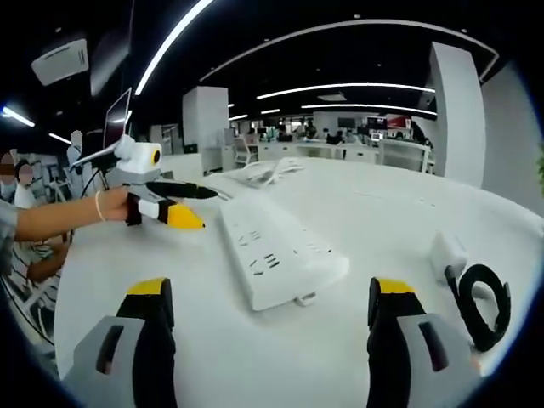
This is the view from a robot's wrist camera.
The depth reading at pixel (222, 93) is 160.3 inches.
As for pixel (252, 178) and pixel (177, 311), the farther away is pixel (252, 178).
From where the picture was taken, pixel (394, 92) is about 129.3 inches away.
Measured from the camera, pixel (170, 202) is 8.6 inches away.
